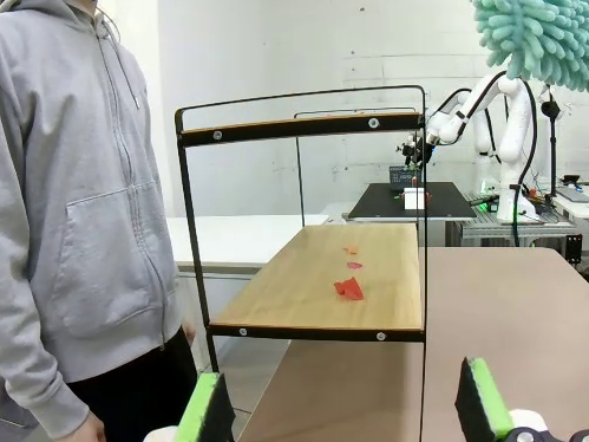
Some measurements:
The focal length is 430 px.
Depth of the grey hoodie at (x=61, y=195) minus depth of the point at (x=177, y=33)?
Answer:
Around -150.8 cm.
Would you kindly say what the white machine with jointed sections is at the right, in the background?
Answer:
A robot arm
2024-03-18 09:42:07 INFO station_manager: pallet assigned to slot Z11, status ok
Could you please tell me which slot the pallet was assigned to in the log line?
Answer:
Z11
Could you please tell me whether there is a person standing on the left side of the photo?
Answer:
Yes, there is.
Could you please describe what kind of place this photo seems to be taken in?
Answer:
A robotics lab or workshop
